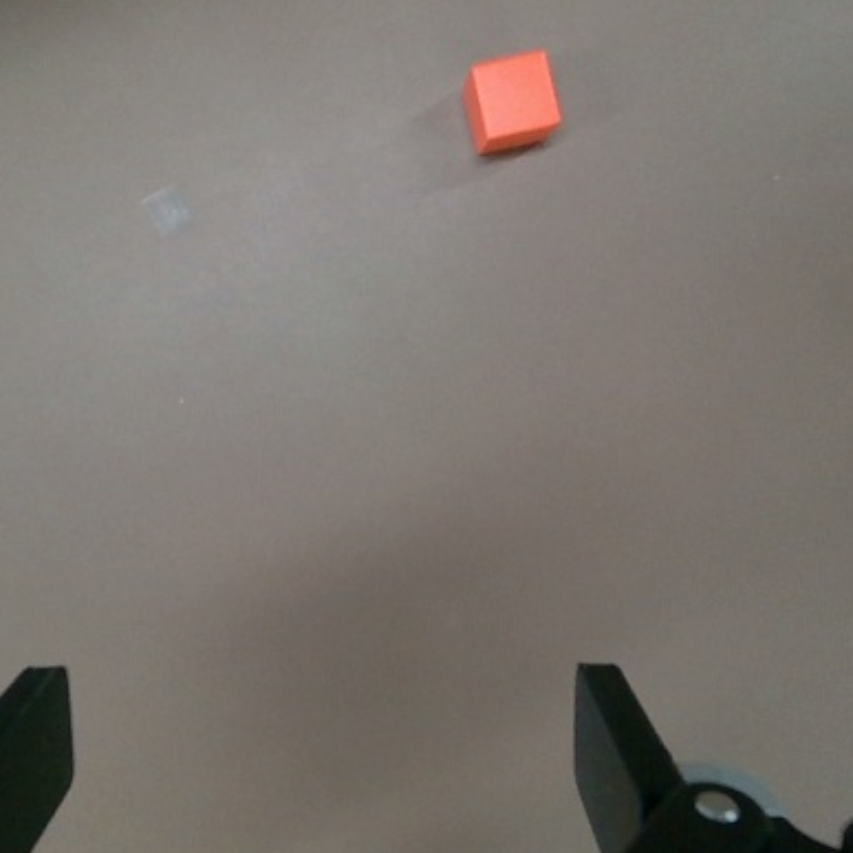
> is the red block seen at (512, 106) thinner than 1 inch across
No
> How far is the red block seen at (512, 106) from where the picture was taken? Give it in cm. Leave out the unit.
53.9
